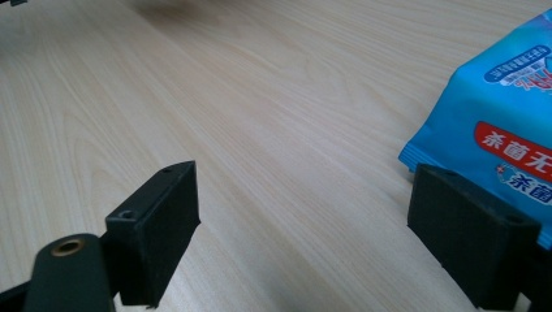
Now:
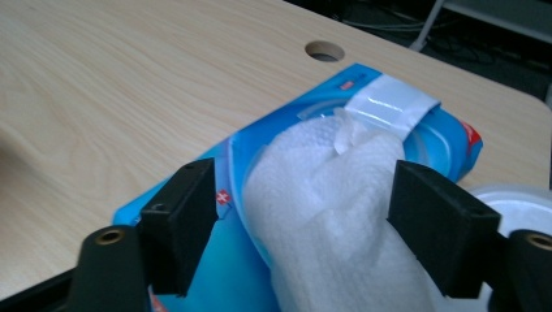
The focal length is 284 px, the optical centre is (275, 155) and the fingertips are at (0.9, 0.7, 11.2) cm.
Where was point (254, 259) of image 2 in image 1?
out of view
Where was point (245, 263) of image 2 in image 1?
out of view
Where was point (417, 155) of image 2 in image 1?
out of view
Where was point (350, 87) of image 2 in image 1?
out of view
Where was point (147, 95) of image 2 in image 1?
[358, 21]
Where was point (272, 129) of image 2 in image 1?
out of view
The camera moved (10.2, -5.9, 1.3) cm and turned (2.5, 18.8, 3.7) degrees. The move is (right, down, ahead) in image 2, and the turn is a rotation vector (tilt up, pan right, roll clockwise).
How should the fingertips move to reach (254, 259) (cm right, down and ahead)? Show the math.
In image 1: out of view, so can't triangulate
Depth ~ 12.2 cm
Right of the camera = (x - centre x) * depth / focal length = (254 - 275) * 12.2 / 284 = -0.9 cm
Down from the camera = (y - centre y) * depth / focal length = (259 - 155) * 12.2 / 284 = 4.5 cm
From the fingertips = (right, down, depth) - fingertips = (-0.9, 4.5, 12.2) - (0.9, 0.7, 11.2) = (-1.8, 3.8, 1.0) cm
Is that point where the fingertips would close? no
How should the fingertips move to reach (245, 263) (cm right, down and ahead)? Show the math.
In image 1: out of view, so can't triangulate
Depth ~ 12.2 cm
Right of the camera = (x - centre x) * depth / focal length = (245 - 275) * 12.2 / 284 = -1.3 cm
Down from the camera = (y - centre y) * depth / focal length = (263 - 155) * 12.2 / 284 = 4.6 cm
From the fingertips = (right, down, depth) - fingertips = (-1.3, 4.6, 12.2) - (0.9, 0.7, 11.2) = (-2.2, 3.9, 1.0) cm
Is that point where the fingertips would close? no
